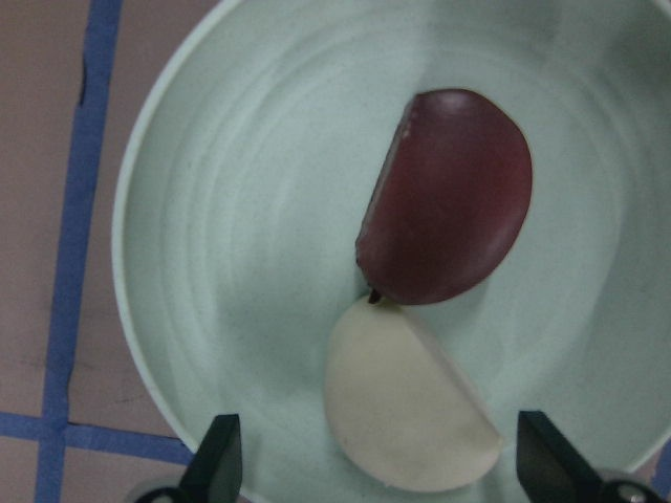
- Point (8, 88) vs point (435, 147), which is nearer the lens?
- point (435, 147)
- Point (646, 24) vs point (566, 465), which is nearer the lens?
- point (566, 465)
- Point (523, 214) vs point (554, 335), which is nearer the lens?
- point (523, 214)
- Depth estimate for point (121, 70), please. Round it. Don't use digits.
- sixteen centimetres
